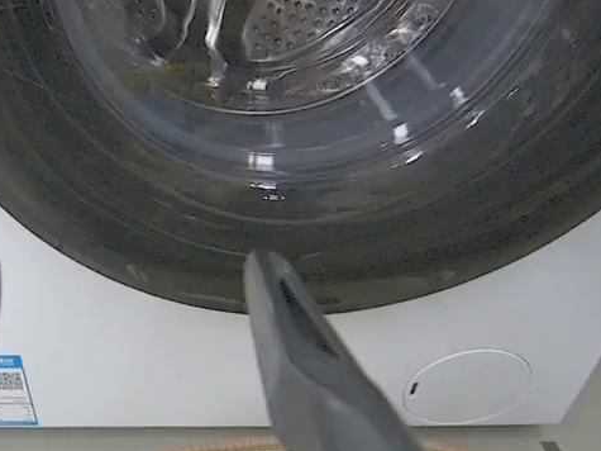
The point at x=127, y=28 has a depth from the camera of 39.1 cm.
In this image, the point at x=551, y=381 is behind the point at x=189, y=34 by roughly 22.2 cm.
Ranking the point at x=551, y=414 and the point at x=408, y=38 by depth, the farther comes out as the point at x=551, y=414.
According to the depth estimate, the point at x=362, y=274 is 45.0 cm from the camera.
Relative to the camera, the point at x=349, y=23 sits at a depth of 43.7 cm.
